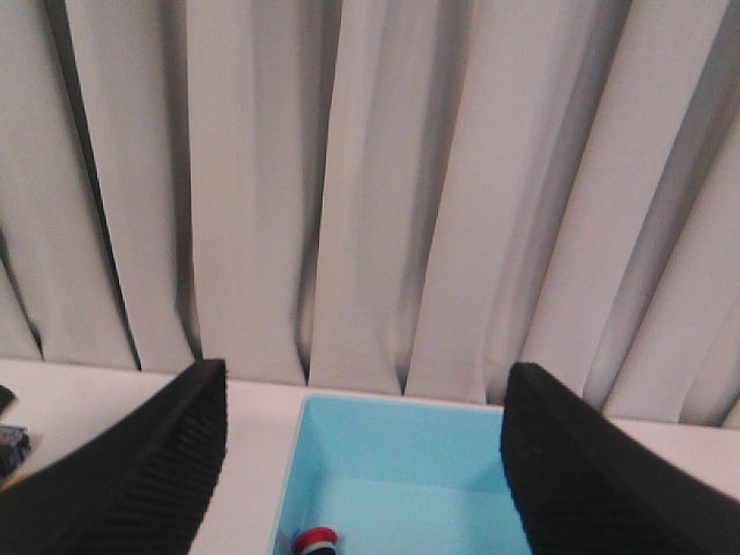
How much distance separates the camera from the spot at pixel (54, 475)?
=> 0.072 meters
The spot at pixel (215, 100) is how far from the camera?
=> 0.501 meters
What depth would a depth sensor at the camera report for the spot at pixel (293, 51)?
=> 0.491 meters
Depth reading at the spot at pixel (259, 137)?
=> 0.516 meters
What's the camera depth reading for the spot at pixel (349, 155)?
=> 0.517 meters
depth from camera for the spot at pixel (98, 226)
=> 0.596 meters
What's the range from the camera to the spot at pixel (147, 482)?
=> 0.076 meters
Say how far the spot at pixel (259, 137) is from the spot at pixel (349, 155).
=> 0.083 meters
